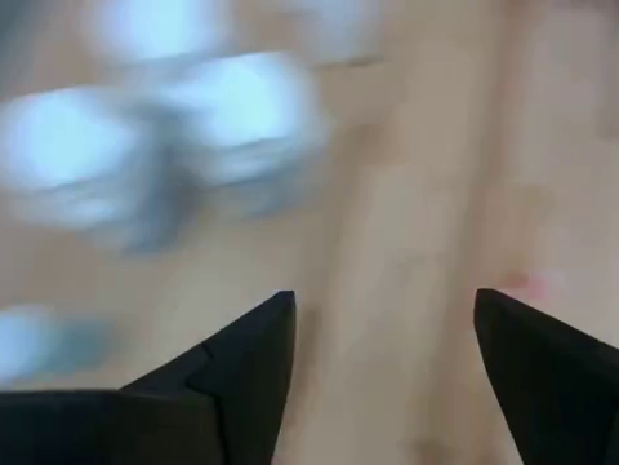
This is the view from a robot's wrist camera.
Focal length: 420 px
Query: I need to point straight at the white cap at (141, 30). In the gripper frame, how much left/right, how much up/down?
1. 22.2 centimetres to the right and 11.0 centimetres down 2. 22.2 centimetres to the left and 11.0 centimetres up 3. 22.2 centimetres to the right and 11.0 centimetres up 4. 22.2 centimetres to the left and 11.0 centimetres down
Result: 2
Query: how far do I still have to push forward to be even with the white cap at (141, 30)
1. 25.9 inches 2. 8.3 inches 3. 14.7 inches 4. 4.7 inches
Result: 3
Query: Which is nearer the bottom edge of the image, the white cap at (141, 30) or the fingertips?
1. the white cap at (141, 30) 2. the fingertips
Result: 2
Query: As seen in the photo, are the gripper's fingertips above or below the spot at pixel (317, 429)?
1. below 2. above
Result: 2
